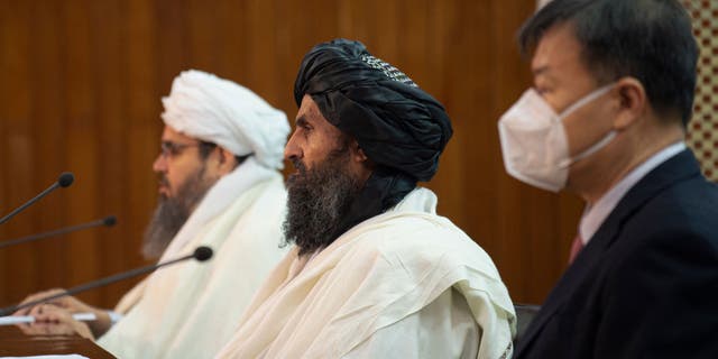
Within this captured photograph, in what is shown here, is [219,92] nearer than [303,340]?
No

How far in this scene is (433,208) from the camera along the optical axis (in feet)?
17.4

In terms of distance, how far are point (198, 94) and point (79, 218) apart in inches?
138

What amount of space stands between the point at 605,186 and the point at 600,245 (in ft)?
0.37

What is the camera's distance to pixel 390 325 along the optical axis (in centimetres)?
446

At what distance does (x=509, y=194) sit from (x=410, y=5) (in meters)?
1.25

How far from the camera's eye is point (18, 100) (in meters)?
11.7

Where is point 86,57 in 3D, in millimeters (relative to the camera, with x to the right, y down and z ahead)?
(-1626, -727, 11675)

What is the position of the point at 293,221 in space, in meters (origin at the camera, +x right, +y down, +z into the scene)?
(-0.18, 0.12, 5.44)

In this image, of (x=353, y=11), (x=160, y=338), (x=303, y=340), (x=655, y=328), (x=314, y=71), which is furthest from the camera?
(x=353, y=11)

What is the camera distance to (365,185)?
5258mm

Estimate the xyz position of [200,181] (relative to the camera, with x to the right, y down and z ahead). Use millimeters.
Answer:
(-687, 7, 8461)

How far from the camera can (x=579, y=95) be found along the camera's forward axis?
317cm

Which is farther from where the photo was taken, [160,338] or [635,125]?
[160,338]

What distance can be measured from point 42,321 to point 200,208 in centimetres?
129

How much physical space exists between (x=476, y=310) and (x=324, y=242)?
0.86 meters

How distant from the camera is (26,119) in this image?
11.7 meters

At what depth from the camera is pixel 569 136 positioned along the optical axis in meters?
3.19

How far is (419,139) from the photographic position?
17.1ft

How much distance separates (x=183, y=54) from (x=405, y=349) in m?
7.34

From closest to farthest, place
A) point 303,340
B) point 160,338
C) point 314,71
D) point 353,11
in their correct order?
point 303,340
point 314,71
point 160,338
point 353,11

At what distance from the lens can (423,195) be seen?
5.29 meters
